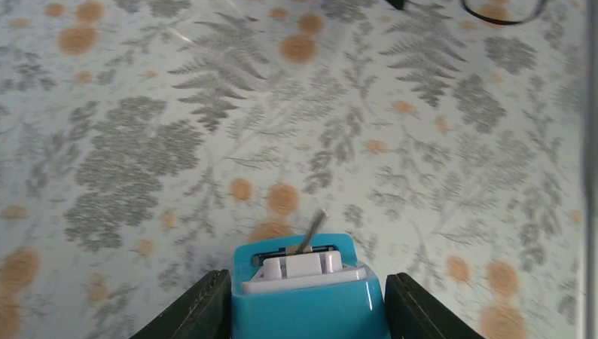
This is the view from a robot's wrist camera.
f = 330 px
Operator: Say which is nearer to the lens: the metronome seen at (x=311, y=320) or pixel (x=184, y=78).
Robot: the metronome seen at (x=311, y=320)
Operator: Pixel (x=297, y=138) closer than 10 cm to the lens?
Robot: no
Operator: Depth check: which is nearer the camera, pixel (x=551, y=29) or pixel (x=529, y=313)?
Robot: pixel (x=529, y=313)
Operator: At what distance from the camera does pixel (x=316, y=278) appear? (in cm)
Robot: about 8.3 cm
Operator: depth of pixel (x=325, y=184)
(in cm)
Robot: about 30.3 cm
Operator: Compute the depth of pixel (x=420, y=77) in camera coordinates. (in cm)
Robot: about 35.6 cm
